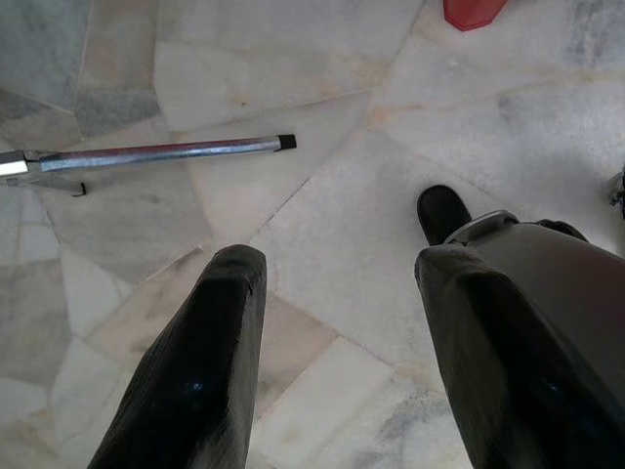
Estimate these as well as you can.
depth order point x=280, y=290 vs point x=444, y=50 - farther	point x=280, y=290
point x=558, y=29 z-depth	55.6 centimetres
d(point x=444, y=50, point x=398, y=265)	33.0 centimetres
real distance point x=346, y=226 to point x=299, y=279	12.0 centimetres
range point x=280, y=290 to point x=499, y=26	52.2 centimetres
